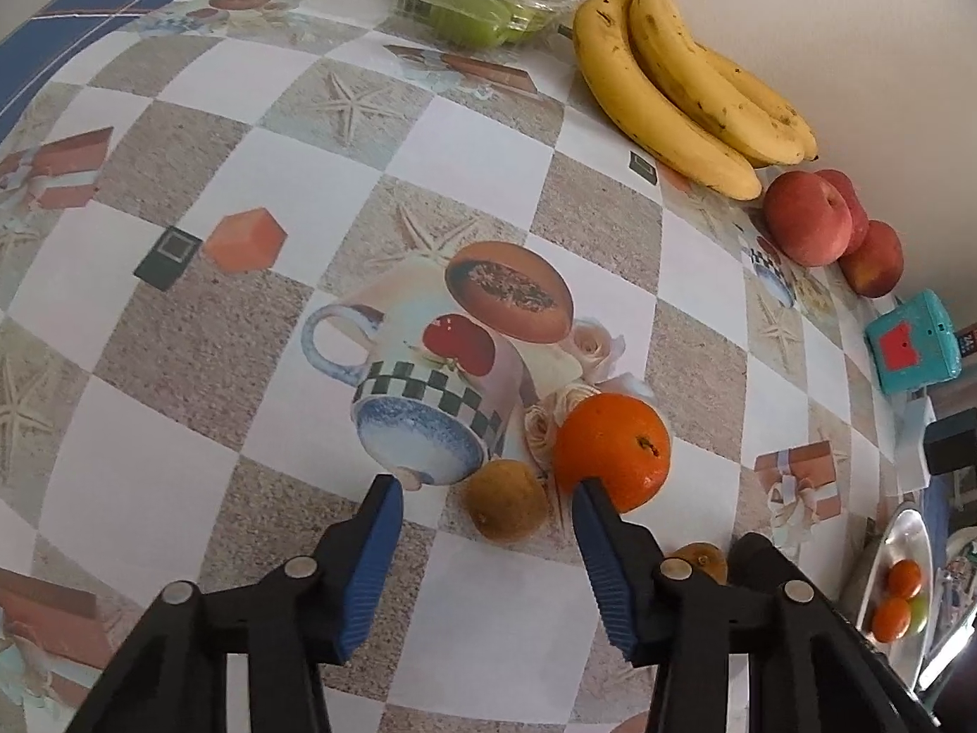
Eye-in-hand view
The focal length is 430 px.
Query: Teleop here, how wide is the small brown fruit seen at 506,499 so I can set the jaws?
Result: I'd put it at 2.3 centimetres.
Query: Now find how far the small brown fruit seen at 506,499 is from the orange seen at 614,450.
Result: It's about 3.5 centimetres.
